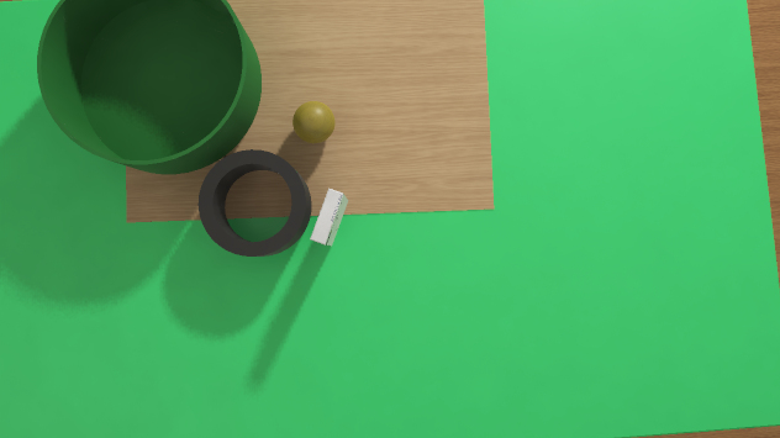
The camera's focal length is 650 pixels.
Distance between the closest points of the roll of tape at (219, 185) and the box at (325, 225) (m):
0.016
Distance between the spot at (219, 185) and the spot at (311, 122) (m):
0.109
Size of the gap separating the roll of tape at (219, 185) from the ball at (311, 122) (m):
0.028
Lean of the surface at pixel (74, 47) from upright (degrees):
1
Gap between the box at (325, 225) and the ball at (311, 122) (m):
0.055
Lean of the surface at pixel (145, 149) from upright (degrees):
90
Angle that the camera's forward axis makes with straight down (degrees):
3
